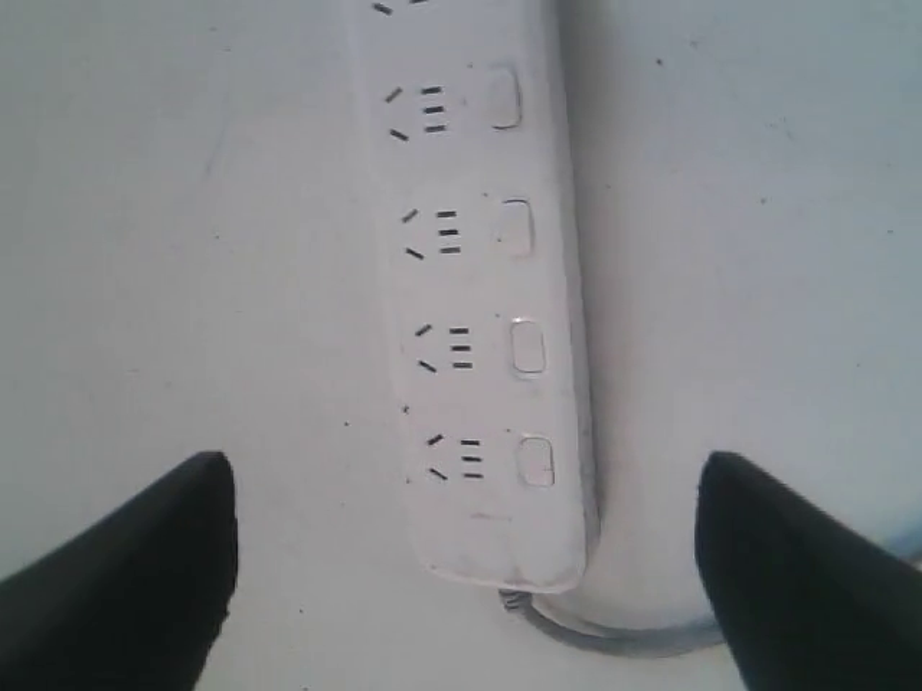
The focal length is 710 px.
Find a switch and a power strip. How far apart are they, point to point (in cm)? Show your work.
Switch: pixel (536, 454), depth ≈ 24.4 cm
Power strip: pixel (463, 100), depth ≈ 23.2 cm
Gap in the image plane ≈ 12.1 cm
Depth gap = 24.4 − 23.2 = 1.2 cm
Total distance = √(gap in the image plane² + depth gap²) = √(12.1² + 1.2²) = 12.2 cm
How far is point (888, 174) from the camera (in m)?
0.22
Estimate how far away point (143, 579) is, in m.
0.09
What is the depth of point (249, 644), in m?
0.36
